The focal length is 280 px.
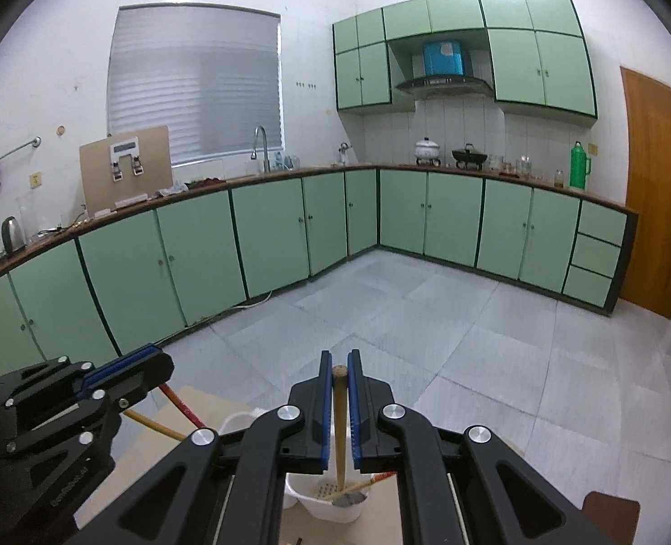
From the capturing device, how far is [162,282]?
123.3cm

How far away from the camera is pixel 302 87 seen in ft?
6.911

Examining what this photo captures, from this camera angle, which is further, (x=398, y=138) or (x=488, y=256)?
(x=398, y=138)

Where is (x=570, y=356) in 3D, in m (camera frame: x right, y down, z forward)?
(1.236, 0.419, 1.016)

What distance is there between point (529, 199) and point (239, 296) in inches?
78.29

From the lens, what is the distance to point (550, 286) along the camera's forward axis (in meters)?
1.543

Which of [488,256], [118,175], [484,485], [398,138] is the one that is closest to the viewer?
[484,485]

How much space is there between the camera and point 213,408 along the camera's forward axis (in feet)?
1.252

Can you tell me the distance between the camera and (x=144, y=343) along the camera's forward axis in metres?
1.203

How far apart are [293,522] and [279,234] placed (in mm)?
1597

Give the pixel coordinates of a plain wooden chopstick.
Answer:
(339,431)

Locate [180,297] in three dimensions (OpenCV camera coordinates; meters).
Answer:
(-0.833, 0.125, 1.327)

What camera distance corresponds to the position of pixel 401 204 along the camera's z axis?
225.0 cm

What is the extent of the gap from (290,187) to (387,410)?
170.7 cm

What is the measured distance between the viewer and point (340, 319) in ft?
4.975

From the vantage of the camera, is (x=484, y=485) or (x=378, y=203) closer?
(x=484, y=485)

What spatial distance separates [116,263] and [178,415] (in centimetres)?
106.9

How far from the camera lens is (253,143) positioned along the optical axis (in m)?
1.953
